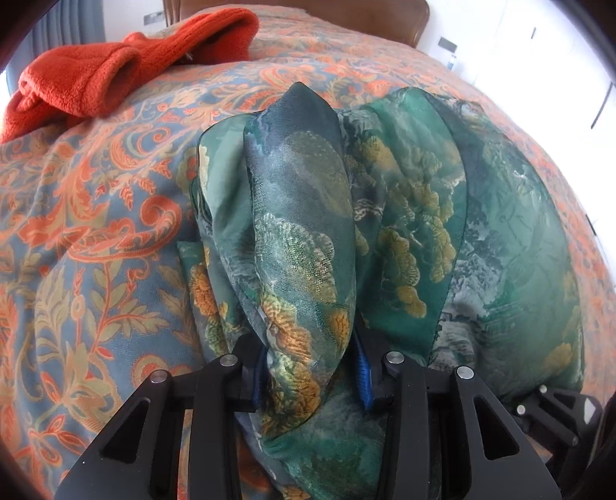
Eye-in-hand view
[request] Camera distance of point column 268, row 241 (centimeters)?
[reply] 7.7 centimetres
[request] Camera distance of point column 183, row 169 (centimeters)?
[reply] 13.8 centimetres
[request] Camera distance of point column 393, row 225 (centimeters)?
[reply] 11.2 centimetres
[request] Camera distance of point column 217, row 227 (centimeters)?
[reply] 9.3 centimetres
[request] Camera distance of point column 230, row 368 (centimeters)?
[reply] 7.2 centimetres
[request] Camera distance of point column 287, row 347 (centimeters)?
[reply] 7.3 centimetres
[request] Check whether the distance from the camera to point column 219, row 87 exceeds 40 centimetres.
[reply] nope
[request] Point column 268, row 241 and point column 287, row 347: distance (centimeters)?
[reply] 3.5 centimetres
